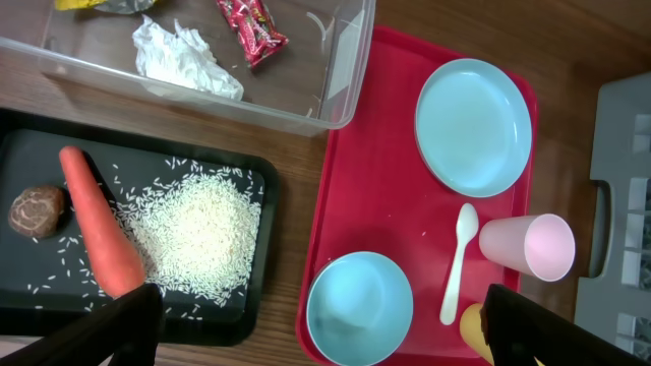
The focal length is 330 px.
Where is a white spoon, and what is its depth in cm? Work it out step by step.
Location: (469, 220)
Edges: (447, 325), (471, 204)
Size in the image = sqrt((471 - 447)^2 + (325 - 204)^2) = 123 px
Actual size ≈ 15.9 cm
Distance = focal length * actual size / size in the image = 330 * 15.9 / 123 = 42.7 cm
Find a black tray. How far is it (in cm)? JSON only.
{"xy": [35, 135], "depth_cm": 31.2}
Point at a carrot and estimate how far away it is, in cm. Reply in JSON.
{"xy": [116, 263], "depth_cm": 29.3}
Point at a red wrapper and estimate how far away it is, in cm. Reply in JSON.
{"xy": [249, 19], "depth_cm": 35.0}
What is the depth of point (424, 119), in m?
0.431
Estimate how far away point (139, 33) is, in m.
0.330
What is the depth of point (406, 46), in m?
0.429
